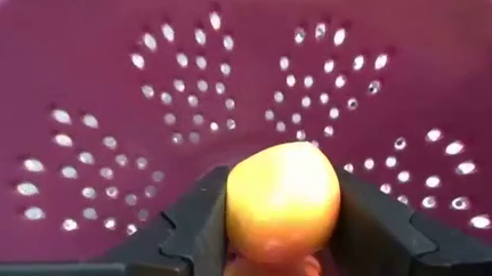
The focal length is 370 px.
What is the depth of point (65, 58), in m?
0.098
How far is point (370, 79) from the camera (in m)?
0.122
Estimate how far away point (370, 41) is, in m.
0.116
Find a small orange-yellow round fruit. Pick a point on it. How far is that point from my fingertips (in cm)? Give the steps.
Where the fingertips would meet: at (285, 186), depth: about 10.9 cm
Small orange-yellow round fruit: at (284, 197), depth: about 8.5 cm
Ahead = object depth - fingertip depth = 8.5 - 10.9 = -2.4 cm
Right of the fingertips: about -0.2 cm
Down from the fingertips: about -0.1 cm
Distance = sqrt(ahead^2 + right^2 + down^2) = sqrt((-2.4)^2 + (-0.2)^2 + (-0.1)^2) = 2.4 cm
